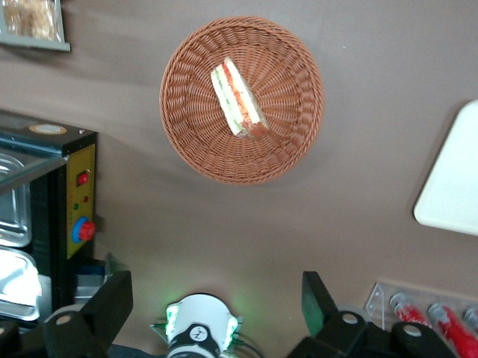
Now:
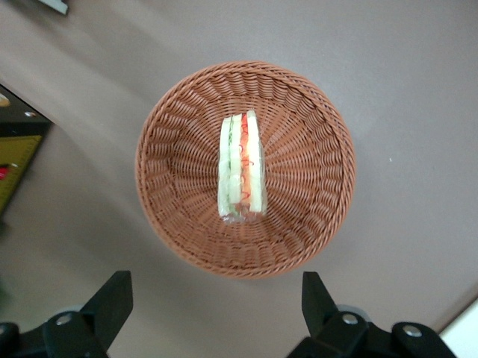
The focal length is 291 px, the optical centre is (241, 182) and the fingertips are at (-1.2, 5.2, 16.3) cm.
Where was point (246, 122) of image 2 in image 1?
[227, 67]
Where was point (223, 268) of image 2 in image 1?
[256, 178]
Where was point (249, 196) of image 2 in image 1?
[248, 114]
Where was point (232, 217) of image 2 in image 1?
[243, 133]
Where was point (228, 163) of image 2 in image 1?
[226, 100]
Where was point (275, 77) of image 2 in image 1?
[232, 25]
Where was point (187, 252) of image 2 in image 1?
[226, 177]
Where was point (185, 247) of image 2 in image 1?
[224, 174]
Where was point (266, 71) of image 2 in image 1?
[224, 24]
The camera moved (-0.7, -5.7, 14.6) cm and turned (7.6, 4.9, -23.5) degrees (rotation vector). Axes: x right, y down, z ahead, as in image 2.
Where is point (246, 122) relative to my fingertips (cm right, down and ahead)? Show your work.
Same point in image 1: (227, 67)
Lens distortion: small
Without the rotation = (227, 67) rotated by (-7.6, -4.9, 23.5) degrees = (241, 107)
Disparity in y = 107 - 122 = -15 px
Pixels from centre = 107 - 182 = -75 px
Depth = (focal length × move down - pixels from centre × move ahead) / disparity = (291 × (-5.7) - (-75) × 14.6) / (-15) = (-1658.7 - (-1095)) / (-15) = -563.7 / (-15) = 37.6 cm
Right of the camera = (x - centre x) × depth / focal length = (246 - 241) × 37.6 / 291 = 0.6 cm
Down from the camera = (y - centre y) × depth / focal length = (122 - 182) × 37.6 / 291 = -7.8 cm
Offset = (right, down, depth) - fingertips = (0.6, -7.8, 37.6) - (-1.2, 5.2, 16.3) = (1.8, -13.0, 21.3) cm
Between the fingers? no
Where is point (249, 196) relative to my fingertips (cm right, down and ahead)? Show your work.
Same point in image 1: (248, 114)
Lens distortion: small
Without the rotation = (248, 114) rotated by (-7.6, -4.9, 23.5) degrees = (242, 156)
Disparity in y = 156 - 196 = -40 px
Pixels from centre = 156 - 182 = -26 px
Depth = (focal length × move down - pixels from centre × move ahead) / disparity = (291 × (-5.7) - (-26) × 14.6) / (-40) = (-1658.7 - (-379.6)) / (-40) = -1279.1 / (-40) = 32.0 cm
Right of the camera = (x - centre x) × depth / focal length = (249 - 241) × 32.0 / 291 = 0.9 cm
Down from the camera = (y - centre y) × depth / focal length = (196 - 182) × 32.0 / 291 = 1.5 cm
Offset = (right, down, depth) - fingertips = (0.9, 1.5, 32.0) - (-1.2, 5.2, 16.3) = (2.1, -3.7, 15.7) cm
Between the fingers? no
